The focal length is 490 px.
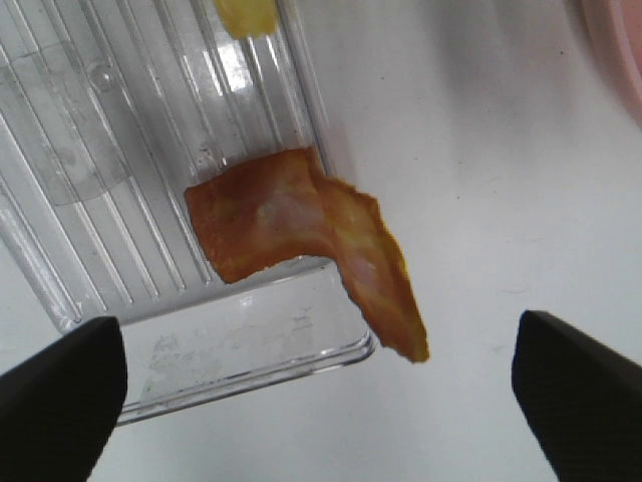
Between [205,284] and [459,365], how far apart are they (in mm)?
118

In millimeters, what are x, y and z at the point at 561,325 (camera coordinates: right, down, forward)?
(52, 23, 108)

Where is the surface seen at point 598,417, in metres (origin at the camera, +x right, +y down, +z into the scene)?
(0.051, 0.036, 0.090)

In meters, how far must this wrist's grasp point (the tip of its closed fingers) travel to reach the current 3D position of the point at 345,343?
0.039

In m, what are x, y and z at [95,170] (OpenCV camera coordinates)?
(-0.080, -0.017, 0.179)

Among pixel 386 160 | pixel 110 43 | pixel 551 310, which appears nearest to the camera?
pixel 110 43

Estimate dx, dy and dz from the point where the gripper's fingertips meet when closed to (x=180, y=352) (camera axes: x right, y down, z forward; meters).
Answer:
(-0.050, 0.016, 0.057)

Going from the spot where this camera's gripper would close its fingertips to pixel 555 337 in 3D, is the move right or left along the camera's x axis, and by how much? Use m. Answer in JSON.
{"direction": "right", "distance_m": 0.049}

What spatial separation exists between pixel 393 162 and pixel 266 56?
59mm

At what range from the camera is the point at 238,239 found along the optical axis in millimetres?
186

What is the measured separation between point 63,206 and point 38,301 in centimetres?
4.3

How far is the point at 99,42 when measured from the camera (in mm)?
163

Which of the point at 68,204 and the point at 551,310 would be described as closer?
the point at 68,204

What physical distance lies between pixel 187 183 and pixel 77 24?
0.061 m

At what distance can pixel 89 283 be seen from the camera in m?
0.196

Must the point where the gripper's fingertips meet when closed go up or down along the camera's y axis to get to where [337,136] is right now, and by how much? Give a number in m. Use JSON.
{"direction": "up", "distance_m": 0.062}

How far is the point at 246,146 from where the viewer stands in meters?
0.179

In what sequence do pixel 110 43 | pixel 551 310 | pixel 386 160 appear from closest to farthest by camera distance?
1. pixel 110 43
2. pixel 386 160
3. pixel 551 310

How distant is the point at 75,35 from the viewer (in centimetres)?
16.2

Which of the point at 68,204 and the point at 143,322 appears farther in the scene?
the point at 143,322

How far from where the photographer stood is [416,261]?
0.202 meters

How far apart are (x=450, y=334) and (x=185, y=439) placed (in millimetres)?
130

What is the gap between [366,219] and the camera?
107 mm

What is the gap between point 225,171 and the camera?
0.182 metres

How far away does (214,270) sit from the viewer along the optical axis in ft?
0.647

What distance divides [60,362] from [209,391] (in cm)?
7.1

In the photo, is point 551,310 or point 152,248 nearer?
point 152,248
